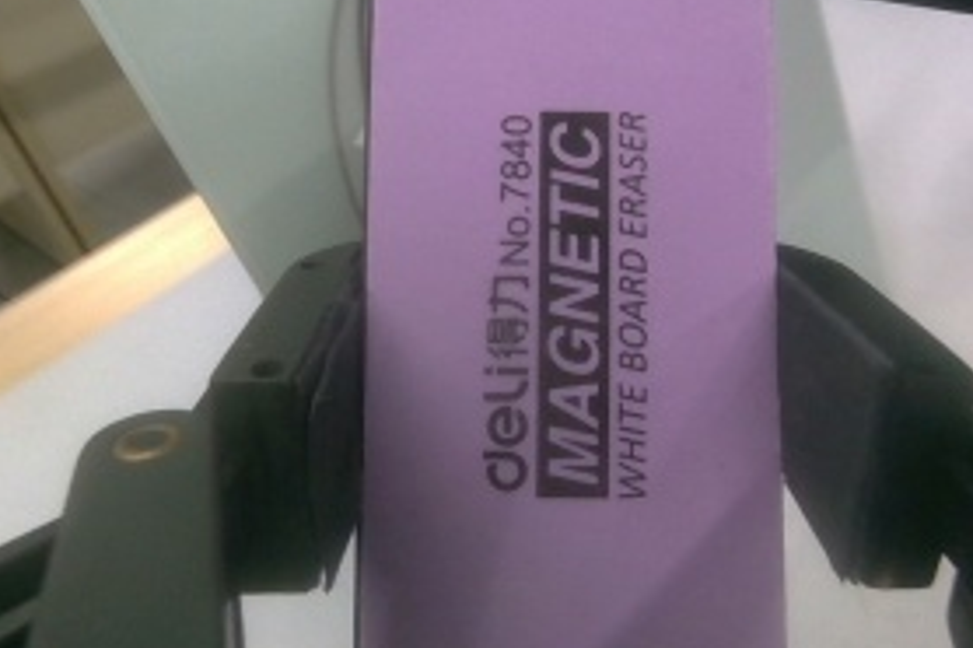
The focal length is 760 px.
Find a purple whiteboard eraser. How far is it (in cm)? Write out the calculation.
Position in the image: (572, 446)
Endpoints: (369, 271), (771, 271)
Size in pixels = 771 - 369 = 402 px
Real size ≈ 4.5 cm
Depth = focal length · real size / size in pixels = 760 · 4.5 / 402 = 8.5 cm
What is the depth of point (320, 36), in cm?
15.1
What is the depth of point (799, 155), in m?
0.26
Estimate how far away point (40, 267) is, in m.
1.51
